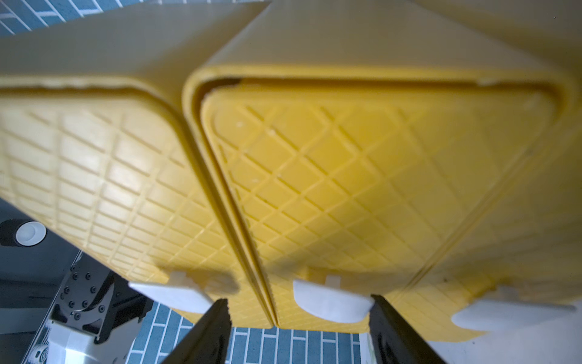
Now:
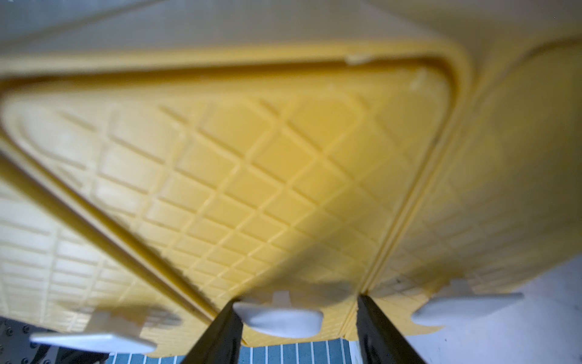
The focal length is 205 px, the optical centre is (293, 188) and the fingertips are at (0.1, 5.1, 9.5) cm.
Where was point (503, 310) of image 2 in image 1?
[551, 321]
